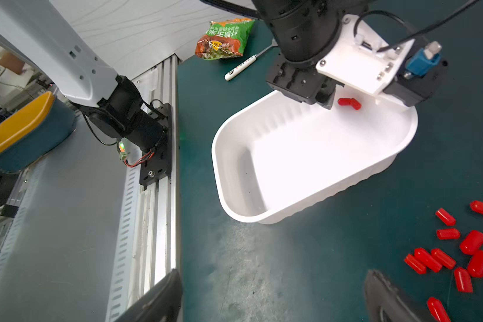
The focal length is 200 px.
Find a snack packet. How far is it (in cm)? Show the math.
Position in the image: (222, 42)
Edge pixels: (197, 42), (248, 36)
Size in pixels = √((248 − 197)² + (42 − 36)²) = 51 px
Real size ≈ 12.5 cm
Distance from the camera = focal length × real size ÷ size in pixels = 200 × 12.5 ÷ 51 = 49.0 cm
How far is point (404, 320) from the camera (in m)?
0.07
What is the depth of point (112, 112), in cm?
32.9
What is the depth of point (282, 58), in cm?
22.1
